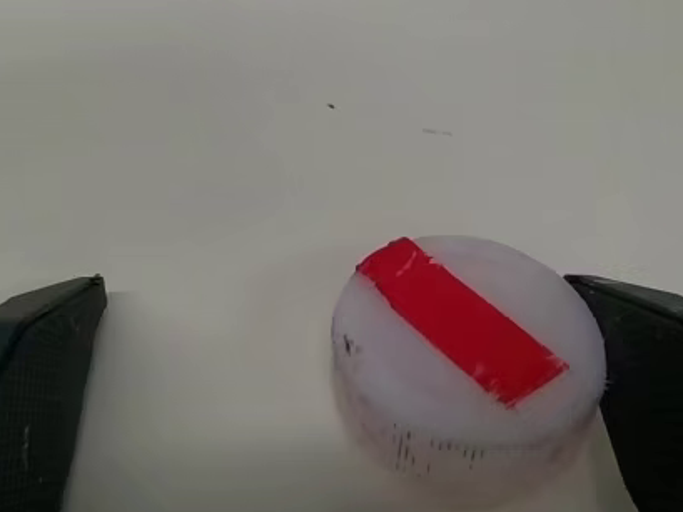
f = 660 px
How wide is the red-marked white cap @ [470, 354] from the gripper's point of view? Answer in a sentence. The real-world width of the red-marked white cap @ [470, 354] is close to 3.3cm.
